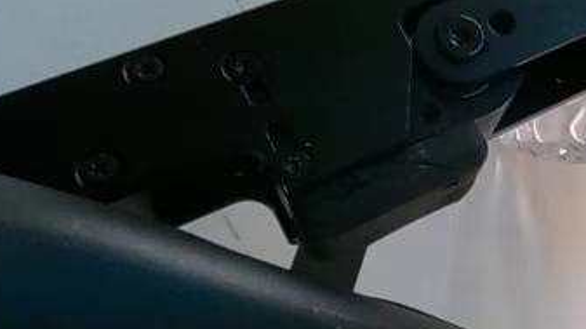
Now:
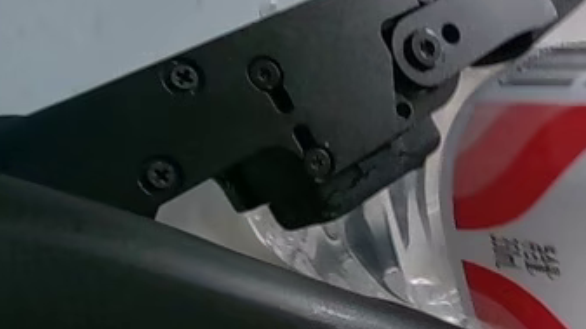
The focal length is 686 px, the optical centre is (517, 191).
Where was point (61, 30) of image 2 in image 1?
hidden
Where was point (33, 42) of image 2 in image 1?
hidden
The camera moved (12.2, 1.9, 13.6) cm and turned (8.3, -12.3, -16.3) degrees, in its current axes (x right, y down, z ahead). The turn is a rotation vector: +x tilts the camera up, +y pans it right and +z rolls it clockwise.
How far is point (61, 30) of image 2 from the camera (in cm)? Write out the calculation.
Match in image 1: hidden, so can't triangulate
Depth by eye ≈ 12.5 cm
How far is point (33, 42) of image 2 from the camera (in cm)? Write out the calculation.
Match in image 1: hidden, so can't triangulate
Depth by eye ≈ 12.2 cm
